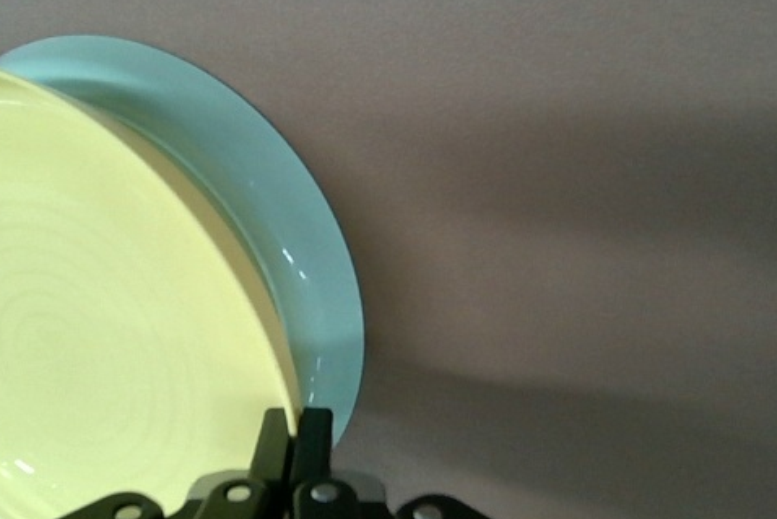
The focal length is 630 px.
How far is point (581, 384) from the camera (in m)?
0.179
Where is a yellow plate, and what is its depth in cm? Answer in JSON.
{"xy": [33, 318], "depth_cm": 19.7}
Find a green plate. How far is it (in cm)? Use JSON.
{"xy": [283, 236], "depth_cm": 19.0}
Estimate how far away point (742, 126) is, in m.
0.147
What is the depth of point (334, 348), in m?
0.195
